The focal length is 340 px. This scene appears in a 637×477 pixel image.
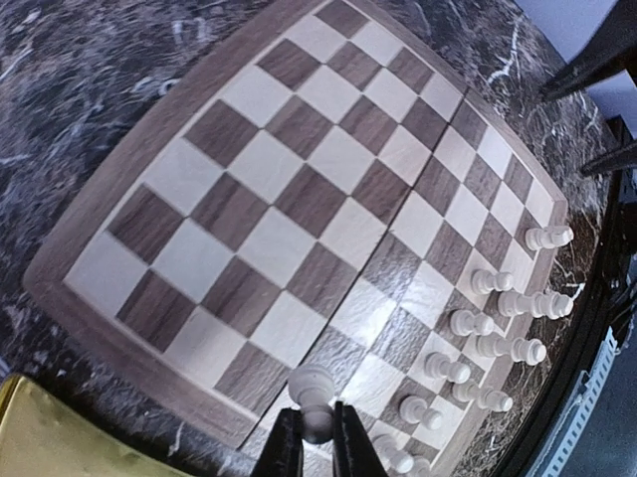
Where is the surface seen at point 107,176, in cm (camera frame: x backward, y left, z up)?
(-15.0, 10.2, 3.2)

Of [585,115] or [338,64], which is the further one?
[585,115]

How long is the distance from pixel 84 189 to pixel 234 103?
92 mm

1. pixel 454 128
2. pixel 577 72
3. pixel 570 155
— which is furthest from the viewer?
pixel 570 155

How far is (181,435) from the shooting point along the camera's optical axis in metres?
0.167

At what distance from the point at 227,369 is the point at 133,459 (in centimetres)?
9.1

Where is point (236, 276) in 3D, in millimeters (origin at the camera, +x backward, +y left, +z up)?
(-163, 36, -18)

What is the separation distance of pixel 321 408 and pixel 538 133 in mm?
336

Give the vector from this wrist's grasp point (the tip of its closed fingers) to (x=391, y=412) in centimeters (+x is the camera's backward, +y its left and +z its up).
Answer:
(-8.4, -4.5, -4.6)

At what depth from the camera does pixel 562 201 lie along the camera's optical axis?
0.799ft

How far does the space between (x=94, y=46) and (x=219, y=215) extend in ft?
0.522

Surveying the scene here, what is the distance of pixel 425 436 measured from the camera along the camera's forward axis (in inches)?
7.13

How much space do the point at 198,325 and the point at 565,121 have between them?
16.52 inches

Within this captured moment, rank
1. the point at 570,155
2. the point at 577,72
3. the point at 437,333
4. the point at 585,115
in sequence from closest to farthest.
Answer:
1. the point at 577,72
2. the point at 437,333
3. the point at 570,155
4. the point at 585,115

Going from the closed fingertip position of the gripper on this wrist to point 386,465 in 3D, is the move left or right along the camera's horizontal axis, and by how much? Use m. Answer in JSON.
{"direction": "right", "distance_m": 0.044}

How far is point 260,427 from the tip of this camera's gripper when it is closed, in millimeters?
81

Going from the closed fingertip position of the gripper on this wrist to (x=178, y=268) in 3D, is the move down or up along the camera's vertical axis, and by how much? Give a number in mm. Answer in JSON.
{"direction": "up", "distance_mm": 40}

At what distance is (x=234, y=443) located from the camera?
15.1 cm

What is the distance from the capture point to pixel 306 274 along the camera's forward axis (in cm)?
17.2

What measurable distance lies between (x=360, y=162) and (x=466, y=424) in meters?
0.185

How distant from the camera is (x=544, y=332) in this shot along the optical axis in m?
0.252

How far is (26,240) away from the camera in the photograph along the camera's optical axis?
6.05 inches

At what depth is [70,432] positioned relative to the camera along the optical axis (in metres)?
0.145

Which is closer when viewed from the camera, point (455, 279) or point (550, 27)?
point (455, 279)

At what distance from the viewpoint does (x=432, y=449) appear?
0.182 metres

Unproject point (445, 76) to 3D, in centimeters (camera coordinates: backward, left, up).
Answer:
(-21.7, -9.9, 12.0)
